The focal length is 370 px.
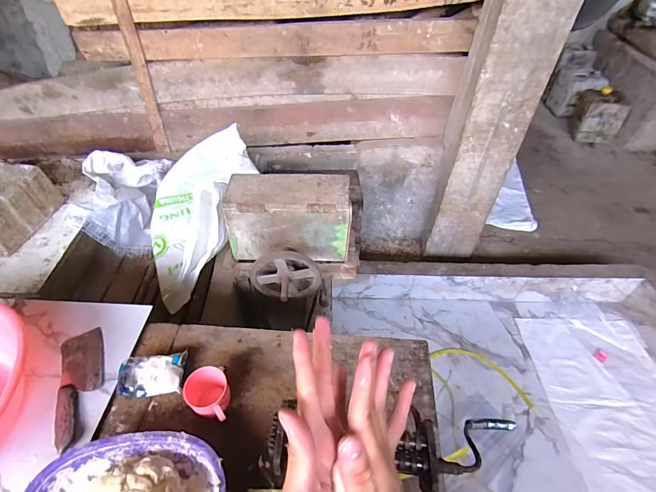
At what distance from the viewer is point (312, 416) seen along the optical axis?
27.3 centimetres

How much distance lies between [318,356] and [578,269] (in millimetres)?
1855

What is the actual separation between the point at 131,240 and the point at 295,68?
997mm

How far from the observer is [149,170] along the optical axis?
1541 mm

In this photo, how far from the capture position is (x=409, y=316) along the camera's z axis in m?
1.82

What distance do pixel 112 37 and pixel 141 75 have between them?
0.16 meters

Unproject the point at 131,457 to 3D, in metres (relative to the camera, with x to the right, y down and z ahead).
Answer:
(-0.320, 0.344, 0.577)

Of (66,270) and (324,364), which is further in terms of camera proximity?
(66,270)

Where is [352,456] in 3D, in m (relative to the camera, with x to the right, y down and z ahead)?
(0.017, 0.151, 0.267)

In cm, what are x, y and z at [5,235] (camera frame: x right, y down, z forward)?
(-114.8, -3.6, 122.7)

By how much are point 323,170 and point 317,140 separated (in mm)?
146

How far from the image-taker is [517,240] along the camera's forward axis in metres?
2.20

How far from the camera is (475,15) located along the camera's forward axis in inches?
61.91

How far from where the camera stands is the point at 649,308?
1.74 meters

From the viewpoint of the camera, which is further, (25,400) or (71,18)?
(71,18)

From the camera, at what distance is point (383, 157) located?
1.80 m

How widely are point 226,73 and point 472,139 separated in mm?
1062

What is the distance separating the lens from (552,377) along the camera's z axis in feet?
5.37

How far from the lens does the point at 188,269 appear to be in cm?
115.0

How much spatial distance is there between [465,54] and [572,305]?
49.27 inches

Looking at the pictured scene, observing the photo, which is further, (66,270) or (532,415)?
(532,415)

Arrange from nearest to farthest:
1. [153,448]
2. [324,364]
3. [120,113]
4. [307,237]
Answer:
1. [324,364]
2. [153,448]
3. [307,237]
4. [120,113]

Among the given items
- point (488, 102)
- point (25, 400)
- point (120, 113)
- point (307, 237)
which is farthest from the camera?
point (120, 113)
